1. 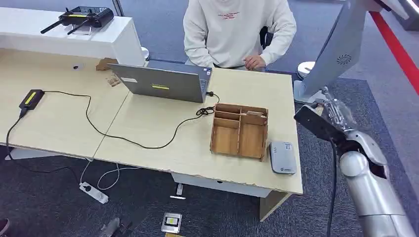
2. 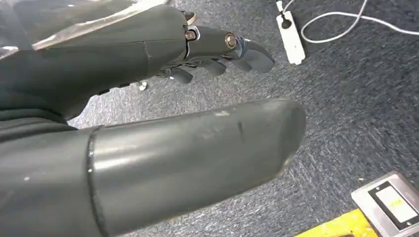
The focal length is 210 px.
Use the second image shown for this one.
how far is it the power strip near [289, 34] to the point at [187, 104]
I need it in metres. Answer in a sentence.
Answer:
The straight-line distance between the power strip near [289, 34] and the point at [187, 104] is 0.485m.
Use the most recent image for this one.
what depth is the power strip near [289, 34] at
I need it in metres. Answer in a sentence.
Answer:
The power strip near [289, 34] lies at roughly 0.773m from the camera.
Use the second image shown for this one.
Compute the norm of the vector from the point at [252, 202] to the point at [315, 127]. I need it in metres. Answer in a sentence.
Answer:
Measured point to point, the point at [252, 202] and the point at [315, 127] are 0.285m apart.
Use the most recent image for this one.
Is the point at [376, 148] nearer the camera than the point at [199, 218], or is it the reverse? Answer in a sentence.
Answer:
Looking at the point at [376, 148] and the point at [199, 218], what sits nearer the lens is the point at [376, 148].
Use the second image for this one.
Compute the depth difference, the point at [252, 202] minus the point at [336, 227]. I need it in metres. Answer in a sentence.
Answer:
The front-to-back separation from the point at [336, 227] back to the point at [252, 202] is 0.116m.
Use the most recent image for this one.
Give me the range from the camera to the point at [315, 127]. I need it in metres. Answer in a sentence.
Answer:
Relative to the camera, the point at [315, 127] sits at a depth of 0.617m.
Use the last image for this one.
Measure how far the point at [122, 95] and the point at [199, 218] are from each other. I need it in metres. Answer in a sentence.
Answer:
The Euclidean distance from the point at [122, 95] to the point at [199, 218] measures 0.809m.
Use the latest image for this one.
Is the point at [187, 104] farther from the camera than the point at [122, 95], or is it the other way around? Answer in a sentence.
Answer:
Of the pair the point at [187, 104] and the point at [122, 95], the one farther out is the point at [122, 95].
